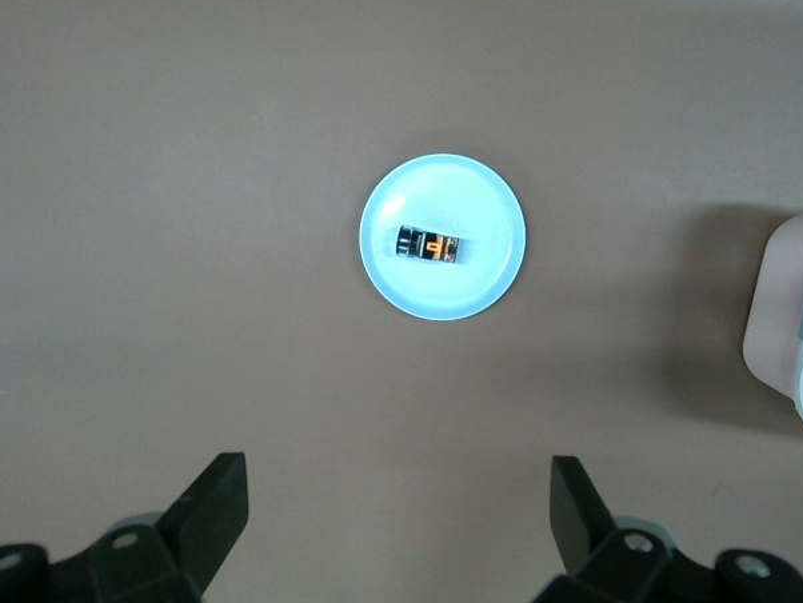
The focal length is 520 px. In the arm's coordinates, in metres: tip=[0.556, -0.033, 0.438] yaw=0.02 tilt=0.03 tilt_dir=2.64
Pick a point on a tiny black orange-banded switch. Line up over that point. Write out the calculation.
Tiny black orange-banded switch: at (416, 243)
Going straight down, the gripper lands at: (432, 315)
Offset right in the picture ≈ -0.015 m
Offset up in the picture ≈ 0.081 m
Picture right, in the arm's axes = (cos(yaw), sin(yaw)) = (cos(0.02), sin(0.02)) = (1.000, 0.020)
Picture up, in the arm's axes = (-sin(yaw), cos(yaw)) = (-0.020, 1.000)
Move = offset right × picture right + offset up × picture up = -0.015 × (1.000, 0.020) + 0.081 × (-0.020, 1.000) = (-0.017, 0.081) m
Target = tip + move = (0.556, -0.033) + (-0.017, 0.081) = (0.539, 0.048) m
Distance to move = √((-0.017)² + 0.081²) = 0.083 m
Lined up already (within 0.02 m)? 0.083 ≥ 0.02, so no
